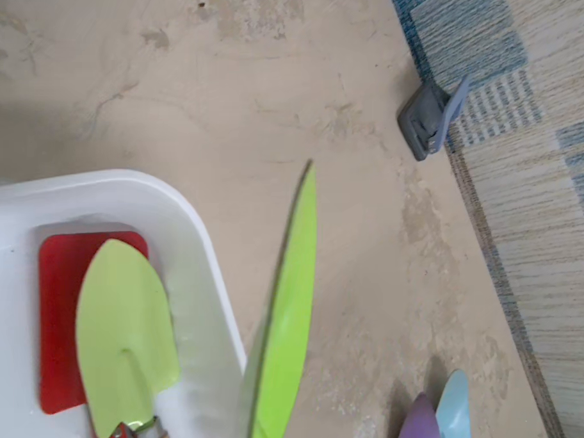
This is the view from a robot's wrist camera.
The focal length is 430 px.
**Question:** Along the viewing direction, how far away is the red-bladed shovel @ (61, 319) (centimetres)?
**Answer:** Estimated at 22.3 centimetres.

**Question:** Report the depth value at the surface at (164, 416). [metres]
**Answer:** I'd estimate 0.261 metres.

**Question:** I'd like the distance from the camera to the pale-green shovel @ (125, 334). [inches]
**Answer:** I'd estimate 9.3 inches.

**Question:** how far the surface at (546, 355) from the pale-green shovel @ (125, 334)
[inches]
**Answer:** I'd say 24.8 inches.

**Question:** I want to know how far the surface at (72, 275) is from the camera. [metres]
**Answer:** About 0.230 metres from the camera.

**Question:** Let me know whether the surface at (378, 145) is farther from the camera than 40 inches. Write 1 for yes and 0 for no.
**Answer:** 0

